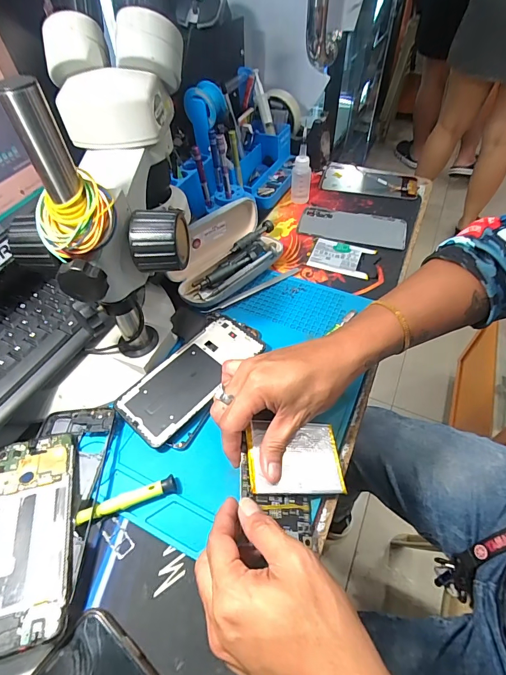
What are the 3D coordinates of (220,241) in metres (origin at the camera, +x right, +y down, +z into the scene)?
(-0.045, -0.132, 0.498)

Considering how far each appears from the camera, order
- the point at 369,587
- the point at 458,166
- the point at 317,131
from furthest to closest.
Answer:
the point at 458,166 → the point at 369,587 → the point at 317,131

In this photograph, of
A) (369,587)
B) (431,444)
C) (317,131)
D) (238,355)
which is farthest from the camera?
(369,587)

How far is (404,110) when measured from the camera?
94.26 inches

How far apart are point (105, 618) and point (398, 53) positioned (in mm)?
2752

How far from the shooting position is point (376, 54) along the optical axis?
1825mm

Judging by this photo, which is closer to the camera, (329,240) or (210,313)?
(210,313)

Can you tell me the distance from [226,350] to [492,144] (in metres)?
1.55

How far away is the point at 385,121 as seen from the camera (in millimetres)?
2240

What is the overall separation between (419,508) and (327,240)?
0.39 metres

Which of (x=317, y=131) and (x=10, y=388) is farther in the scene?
(x=317, y=131)

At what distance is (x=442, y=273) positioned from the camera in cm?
33.9

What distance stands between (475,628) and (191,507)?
1.206ft

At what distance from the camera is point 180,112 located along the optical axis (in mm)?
505

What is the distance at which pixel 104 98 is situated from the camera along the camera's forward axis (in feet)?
1.13

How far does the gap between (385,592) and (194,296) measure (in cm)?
84.4

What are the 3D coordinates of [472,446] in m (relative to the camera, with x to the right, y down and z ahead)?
(0.298, 0.147, 0.491)

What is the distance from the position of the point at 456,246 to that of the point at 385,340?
131 mm

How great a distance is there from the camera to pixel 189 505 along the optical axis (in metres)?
0.32

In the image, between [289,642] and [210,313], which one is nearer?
[289,642]

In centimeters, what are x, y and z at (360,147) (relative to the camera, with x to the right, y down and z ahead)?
(55.6, -97.9, 187.1)

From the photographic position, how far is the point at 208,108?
50.6 cm

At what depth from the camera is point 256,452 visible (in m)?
0.31
